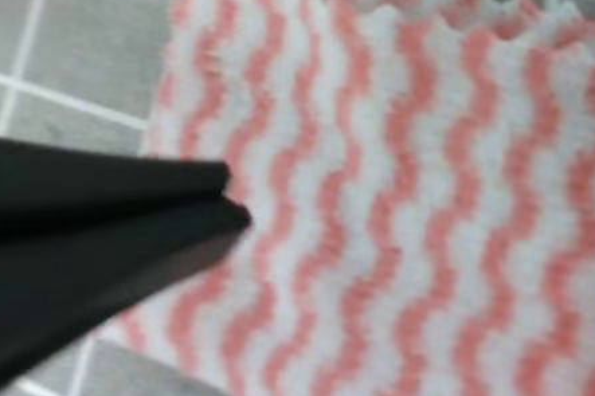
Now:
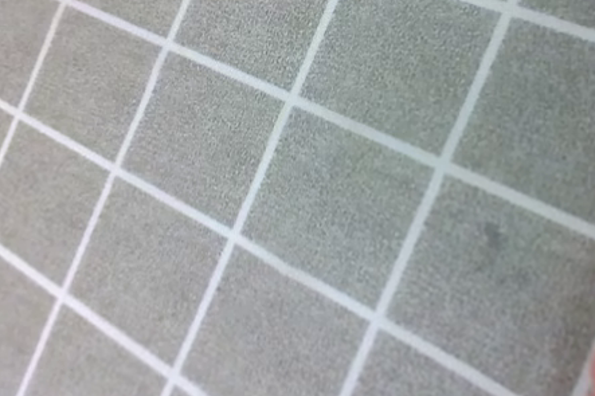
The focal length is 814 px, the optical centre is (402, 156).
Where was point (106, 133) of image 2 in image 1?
out of view
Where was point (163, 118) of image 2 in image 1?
out of view
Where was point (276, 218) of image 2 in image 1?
out of view
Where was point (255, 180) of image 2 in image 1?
out of view
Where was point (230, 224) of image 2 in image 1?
out of view
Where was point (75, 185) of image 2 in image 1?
out of view
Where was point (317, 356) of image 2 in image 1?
out of view
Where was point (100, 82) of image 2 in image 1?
out of view
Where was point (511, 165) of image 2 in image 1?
[67, 77]
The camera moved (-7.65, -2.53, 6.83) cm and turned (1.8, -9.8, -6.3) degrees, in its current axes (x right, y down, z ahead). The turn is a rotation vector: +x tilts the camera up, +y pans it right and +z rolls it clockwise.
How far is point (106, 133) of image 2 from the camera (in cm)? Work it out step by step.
In image 1: out of view, so can't triangulate
Depth ≈ 24.2 cm
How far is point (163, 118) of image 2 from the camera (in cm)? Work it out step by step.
In image 1: out of view, so can't triangulate
Depth ≈ 23.2 cm
